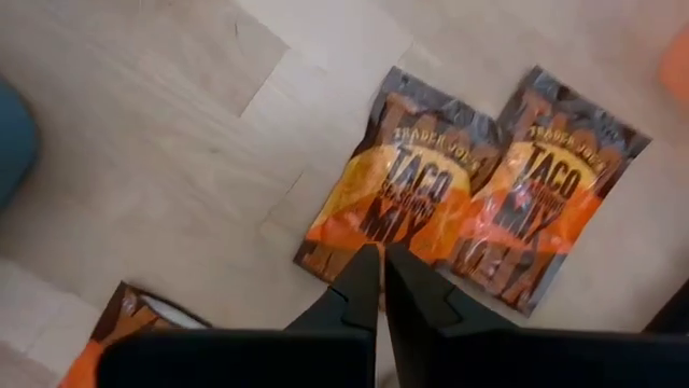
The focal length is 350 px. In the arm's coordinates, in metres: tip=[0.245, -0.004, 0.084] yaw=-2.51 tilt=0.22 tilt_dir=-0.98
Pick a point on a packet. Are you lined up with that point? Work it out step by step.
Packet: pixel (573, 151)
Spot straight below the gripper: (364, 206)
Gap right in the image ≈ 0.121 m
Gap up in the image ≈ 0.032 m
Image right, in the arm's axes = (cos(yaw), sin(yaw)) = (cos(-2.51), sin(-2.51)) = (-0.807, -0.590)
Image up, in the arm's axes = (-sin(yaw), cos(yaw)) = (0.590, -0.807)
Move = gap right * image right + gap up * image up = 0.121 * (-0.807, -0.590) + 0.032 * (0.590, -0.807) = (-0.079, -0.097) m
Goal = tip + move = (0.245, -0.004) + (-0.079, -0.097) = (0.166, -0.101) m
Length of the move = sqrt((-0.079)^2 + (-0.097)^2) = 0.125 m
Lined up (within 0.02 m)? 0.125 >= 0.02, so no
